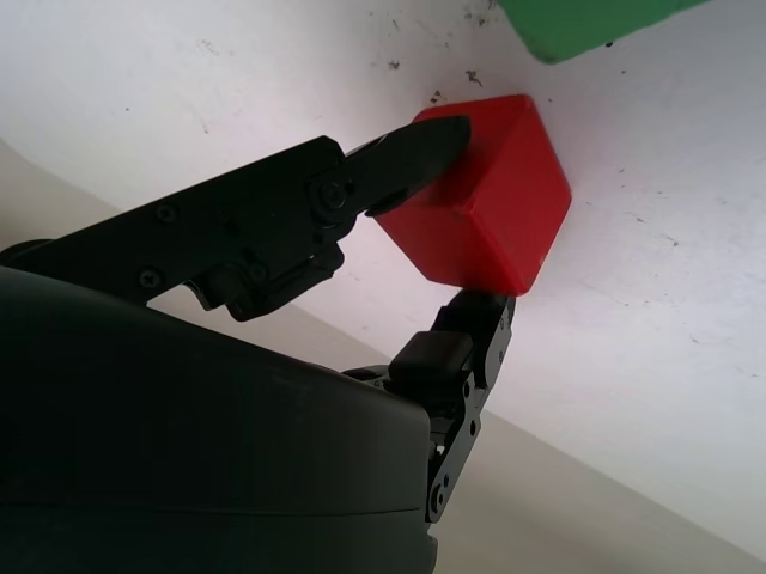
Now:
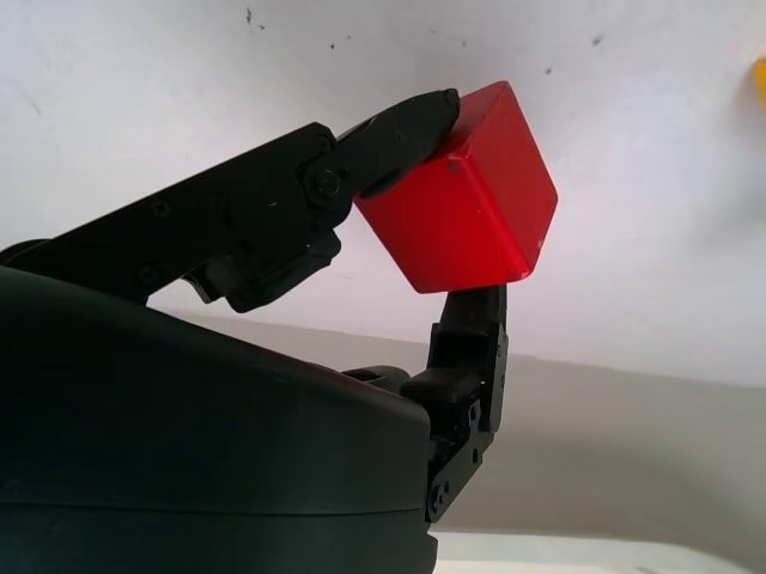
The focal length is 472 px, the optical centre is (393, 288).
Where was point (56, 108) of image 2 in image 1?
[227, 142]
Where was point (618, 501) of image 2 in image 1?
out of view
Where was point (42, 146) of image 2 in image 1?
[210, 162]
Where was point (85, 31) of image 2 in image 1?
[265, 98]
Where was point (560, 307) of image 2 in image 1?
[686, 473]
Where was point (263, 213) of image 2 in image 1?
on the gripper
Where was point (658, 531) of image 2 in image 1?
out of view
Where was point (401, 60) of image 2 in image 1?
[591, 232]
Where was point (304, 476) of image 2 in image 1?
on the gripper
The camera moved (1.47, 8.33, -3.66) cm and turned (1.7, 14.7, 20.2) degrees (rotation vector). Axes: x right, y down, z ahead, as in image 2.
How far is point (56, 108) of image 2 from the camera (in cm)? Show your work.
Match in image 1: (227, 142)
Lens distortion: small
Corrected for the turn = (227, 142) rotated by (-1.7, -14.7, -20.2) degrees = (31, 235)
Disparity in y = 235 - 108 = 127 px
Pixels from centre = 235 - 288 = -53 px
Depth = (focal length × move down - pixels from centre × move ahead) / disparity = (472 × 8.33 - (-53) × (-3.66)) / 127 = (3931.76 - 193.98) / 127 = 3737.78 / 127 = 29.4 cm
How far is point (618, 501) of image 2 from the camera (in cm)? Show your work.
Match in image 1: out of view, so can't triangulate
Estimated depth ≈ 90.6 cm
